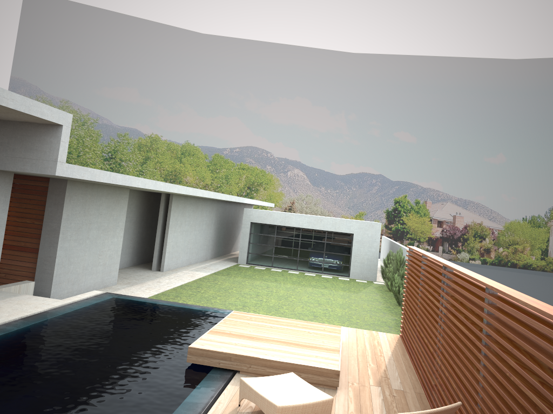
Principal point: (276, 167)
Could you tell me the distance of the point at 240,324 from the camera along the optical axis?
7.77 m

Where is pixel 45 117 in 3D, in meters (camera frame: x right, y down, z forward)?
(-3.94, -0.85, 8.15)

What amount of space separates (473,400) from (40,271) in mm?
10310

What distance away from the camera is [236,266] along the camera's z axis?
22.9 m

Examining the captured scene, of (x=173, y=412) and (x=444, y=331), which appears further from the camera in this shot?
(x=444, y=331)

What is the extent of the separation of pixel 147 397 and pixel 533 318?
4.03m

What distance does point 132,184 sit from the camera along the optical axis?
11.6 meters

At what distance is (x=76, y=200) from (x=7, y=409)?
7915 mm

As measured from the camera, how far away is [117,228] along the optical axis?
46.7 ft

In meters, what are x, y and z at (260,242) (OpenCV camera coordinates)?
(-0.80, 3.80, 23.86)

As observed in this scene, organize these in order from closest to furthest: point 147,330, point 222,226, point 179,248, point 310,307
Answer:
point 147,330 → point 310,307 → point 179,248 → point 222,226

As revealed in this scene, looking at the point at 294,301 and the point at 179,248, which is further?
the point at 179,248

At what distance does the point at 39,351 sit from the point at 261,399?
10.7 ft

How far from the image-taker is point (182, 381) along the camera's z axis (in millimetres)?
5726

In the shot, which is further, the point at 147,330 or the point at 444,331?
the point at 147,330

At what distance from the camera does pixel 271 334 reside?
7.38 m

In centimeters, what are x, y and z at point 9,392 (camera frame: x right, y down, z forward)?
(-276, 233, 493)

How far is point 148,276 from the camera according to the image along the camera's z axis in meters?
16.6

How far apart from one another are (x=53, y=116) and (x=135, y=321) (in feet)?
12.6

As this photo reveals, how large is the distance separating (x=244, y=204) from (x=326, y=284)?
12189 millimetres

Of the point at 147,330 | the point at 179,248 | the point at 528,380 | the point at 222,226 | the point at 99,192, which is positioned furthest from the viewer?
the point at 222,226

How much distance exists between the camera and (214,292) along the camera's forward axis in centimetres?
1509

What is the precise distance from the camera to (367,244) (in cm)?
2293
